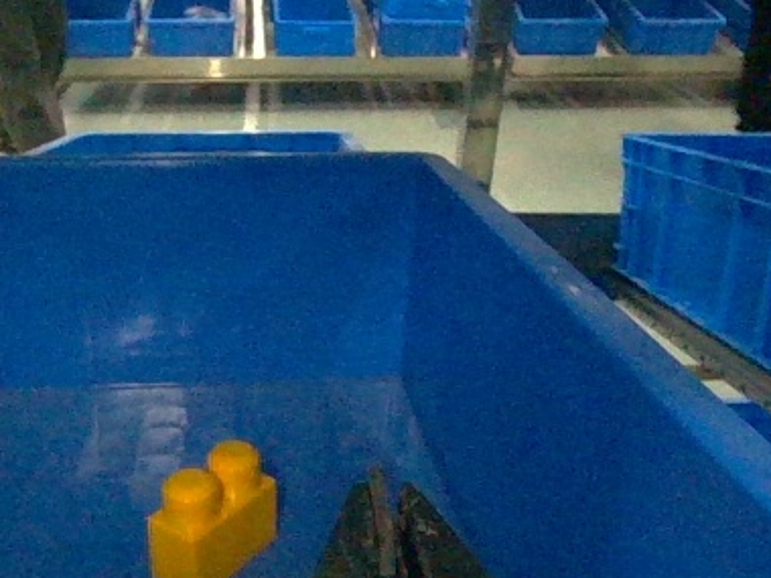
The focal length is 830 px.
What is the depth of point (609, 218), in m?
0.996
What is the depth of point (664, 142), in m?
0.946
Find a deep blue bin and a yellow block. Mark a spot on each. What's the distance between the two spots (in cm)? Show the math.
Deep blue bin: at (74, 364), depth ≈ 58.8 cm
Yellow block: at (214, 526), depth ≈ 38.6 cm
Difference in the image plane ≈ 14.1 cm
Depth difference = 58.8 - 38.6 = 20.2 cm
Distance = √(difference in the image plane² + depth difference²) = √(14.1² + 20.2²) = 24.6 cm
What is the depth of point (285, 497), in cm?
47.4
